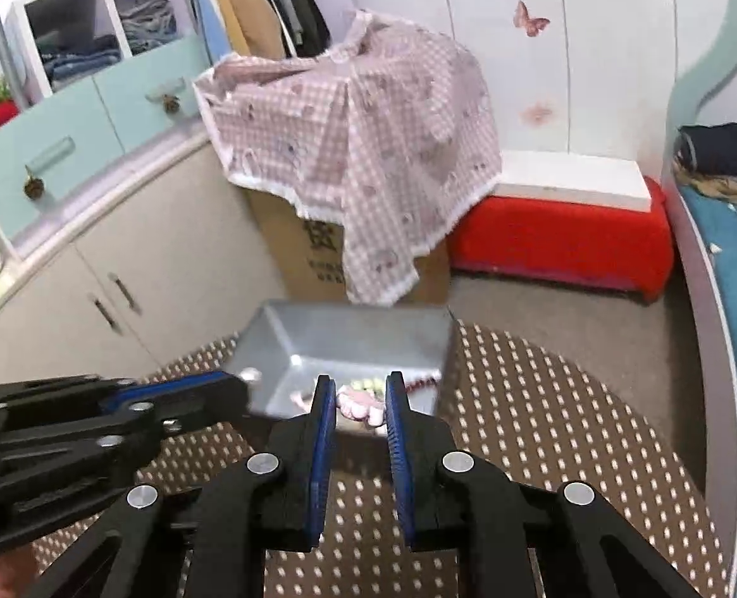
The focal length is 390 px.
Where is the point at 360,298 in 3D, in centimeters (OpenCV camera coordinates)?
(-1.8, -0.2, 84.6)

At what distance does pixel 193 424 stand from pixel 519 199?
3.912ft

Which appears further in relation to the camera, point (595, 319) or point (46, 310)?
point (595, 319)

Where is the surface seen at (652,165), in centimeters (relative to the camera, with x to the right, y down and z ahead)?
(104.7, -48.6, 109.5)

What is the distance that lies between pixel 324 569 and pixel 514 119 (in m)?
1.46

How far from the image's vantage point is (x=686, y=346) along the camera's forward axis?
953 mm

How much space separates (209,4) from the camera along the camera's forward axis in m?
0.82

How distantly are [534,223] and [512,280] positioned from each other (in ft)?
0.97

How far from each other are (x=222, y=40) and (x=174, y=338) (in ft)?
2.81

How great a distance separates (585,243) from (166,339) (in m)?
1.25

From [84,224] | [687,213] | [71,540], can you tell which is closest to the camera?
[71,540]

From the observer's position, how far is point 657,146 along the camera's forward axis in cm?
103.9

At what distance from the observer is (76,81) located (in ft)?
2.04

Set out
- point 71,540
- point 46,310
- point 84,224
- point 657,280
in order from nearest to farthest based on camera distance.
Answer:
point 71,540 < point 46,310 < point 84,224 < point 657,280

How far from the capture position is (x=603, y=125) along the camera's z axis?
1.11 metres

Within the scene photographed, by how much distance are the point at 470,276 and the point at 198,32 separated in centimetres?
125.9

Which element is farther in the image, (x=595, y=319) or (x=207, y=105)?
(x=595, y=319)

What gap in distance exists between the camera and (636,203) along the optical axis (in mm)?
951

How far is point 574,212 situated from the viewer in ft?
3.41

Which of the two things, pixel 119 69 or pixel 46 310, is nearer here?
pixel 46 310

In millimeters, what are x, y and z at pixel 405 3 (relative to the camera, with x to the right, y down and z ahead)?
(140, -1054, 1101)

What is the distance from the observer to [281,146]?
85.0cm

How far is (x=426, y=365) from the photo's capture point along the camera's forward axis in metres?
0.27
